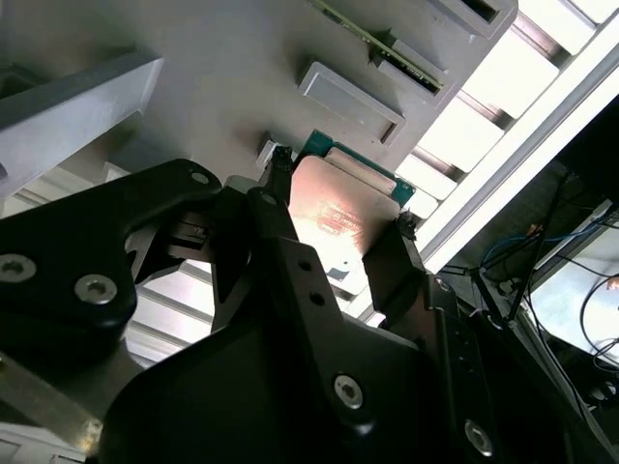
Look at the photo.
**Which of the spot at pixel (453, 294) and the spot at pixel (304, 17) is at the front, depth-wise?**
The spot at pixel (453, 294).

**Please compute the straight-line distance between the spot at pixel (565, 321) and the spot at pixel (591, 143). Use metres.**
0.627 m.

**What is the depth value of the spot at pixel (565, 321) in metres?**
1.287 m.

**Let me check the distance from the spot at pixel (453, 294) to the spot at pixel (361, 300). Use metres.**
0.183 m.

**Compute the depth of the spot at pixel (114, 346) in camera coordinates. Use metres.**
0.064 m.

